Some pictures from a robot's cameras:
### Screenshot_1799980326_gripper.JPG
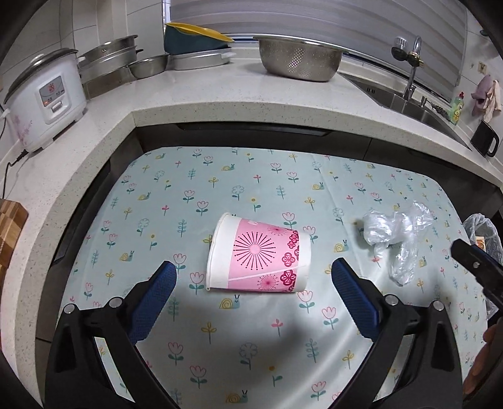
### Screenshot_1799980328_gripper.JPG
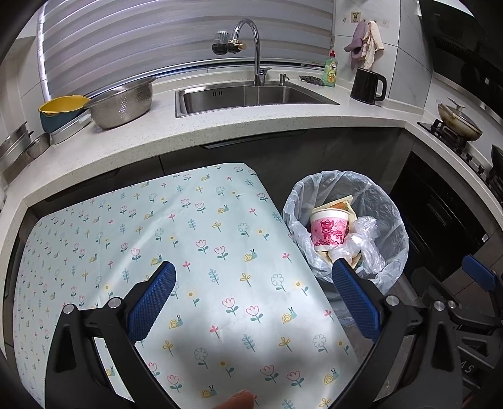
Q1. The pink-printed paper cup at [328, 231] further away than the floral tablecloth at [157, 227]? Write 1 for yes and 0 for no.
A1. 1

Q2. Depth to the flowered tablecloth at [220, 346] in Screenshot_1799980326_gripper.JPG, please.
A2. about 13.8 centimeters

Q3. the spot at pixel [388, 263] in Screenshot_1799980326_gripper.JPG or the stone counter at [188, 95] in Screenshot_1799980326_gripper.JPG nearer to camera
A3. the spot at pixel [388, 263] in Screenshot_1799980326_gripper.JPG

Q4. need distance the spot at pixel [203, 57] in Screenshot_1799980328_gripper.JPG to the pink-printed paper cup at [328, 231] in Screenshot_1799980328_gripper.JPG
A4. about 95.2 centimeters

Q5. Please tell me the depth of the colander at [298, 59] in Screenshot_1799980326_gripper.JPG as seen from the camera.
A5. about 37.0 centimeters

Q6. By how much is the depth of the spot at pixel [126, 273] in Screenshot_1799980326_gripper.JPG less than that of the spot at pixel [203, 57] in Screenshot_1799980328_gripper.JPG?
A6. 55.3 centimeters

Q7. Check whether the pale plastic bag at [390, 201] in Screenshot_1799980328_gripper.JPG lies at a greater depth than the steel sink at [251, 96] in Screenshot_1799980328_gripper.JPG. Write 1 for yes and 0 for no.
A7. 0

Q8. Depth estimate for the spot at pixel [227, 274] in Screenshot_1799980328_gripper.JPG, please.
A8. about 24.2 centimeters

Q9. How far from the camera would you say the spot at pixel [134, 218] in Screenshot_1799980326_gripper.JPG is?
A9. about 23.0 centimeters

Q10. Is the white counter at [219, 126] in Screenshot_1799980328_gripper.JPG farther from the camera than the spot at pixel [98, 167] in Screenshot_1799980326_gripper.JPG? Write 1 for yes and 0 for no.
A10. 1

